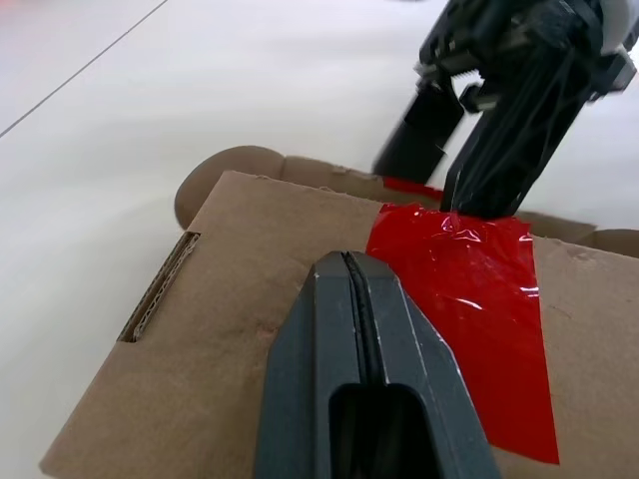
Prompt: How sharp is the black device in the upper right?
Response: Somewhat blurry

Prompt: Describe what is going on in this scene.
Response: A flattened piece of brown cardboard lies on a white surface with a shiny red strip stuck over one edge. A dark gripper points in from the bottom of the view, and another black robotic gripper reaches down near the red strip from the upper right.

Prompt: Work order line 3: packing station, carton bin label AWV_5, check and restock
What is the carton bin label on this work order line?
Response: The carton bin label is AWV_5.

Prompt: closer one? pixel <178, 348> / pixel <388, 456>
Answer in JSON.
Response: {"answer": "pixel <388, 456>"}

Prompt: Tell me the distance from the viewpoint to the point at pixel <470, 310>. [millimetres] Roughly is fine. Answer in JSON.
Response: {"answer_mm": 93}

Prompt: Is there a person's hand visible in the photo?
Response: No, there is no person's hand in view.

